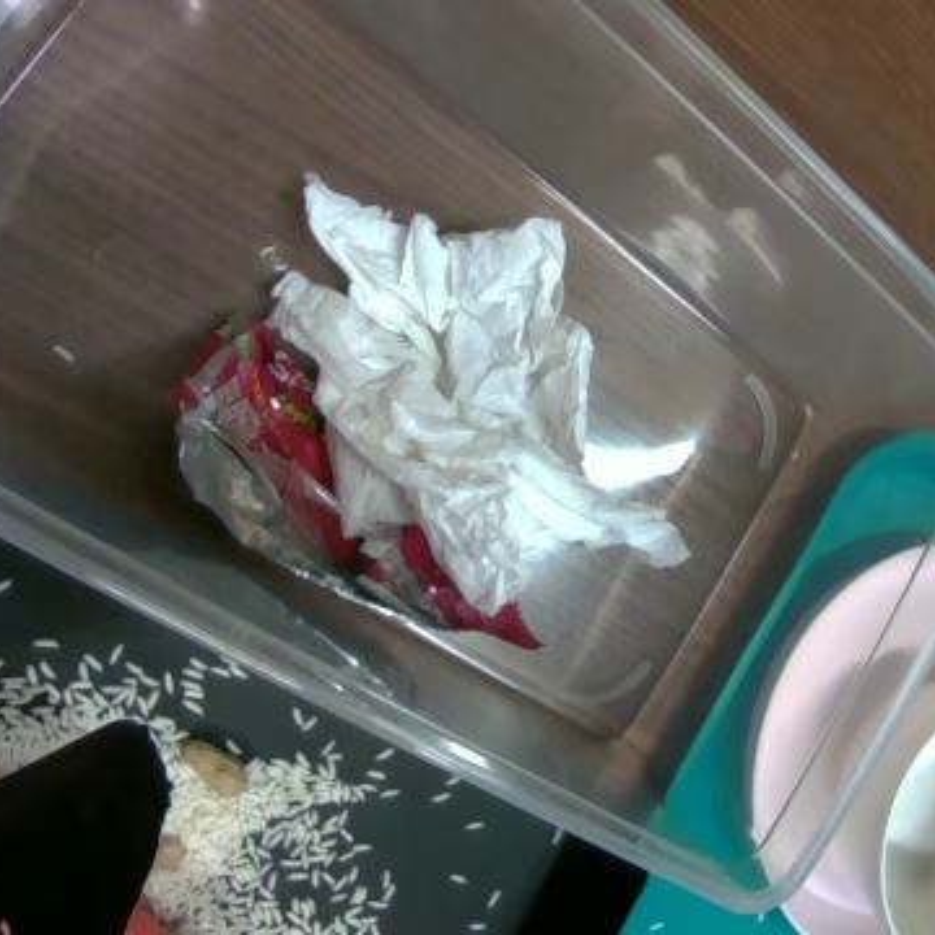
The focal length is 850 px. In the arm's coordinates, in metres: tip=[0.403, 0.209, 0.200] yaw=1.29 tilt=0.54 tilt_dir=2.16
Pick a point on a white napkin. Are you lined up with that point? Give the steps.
White napkin: pixel (450, 354)
Where the gripper would land: (352, 554)
Error right in the picture ≈ 0.030 m
Error up in the picture ≈ 0.062 m
Picture right, in the arm's axes = (cos(yaw), sin(yaw)) = (cos(1.29), sin(1.29)) = (0.277, 0.961)
Picture up, in the arm's axes = (-sin(yaw), cos(yaw)) = (-0.961, 0.277)
Move = error right * picture right + error up * picture up = 0.030 * (0.277, 0.961) + 0.062 * (-0.961, 0.277) = (-0.051, 0.046) m
New position = tip + move = (0.403, 0.209) + (-0.051, 0.046) = (0.352, 0.255) m
Distance to move = sqrt((-0.051)^2 + 0.046^2) = 0.069 m
Lined up (within 0.02 m)? 0.069 >= 0.02, so no
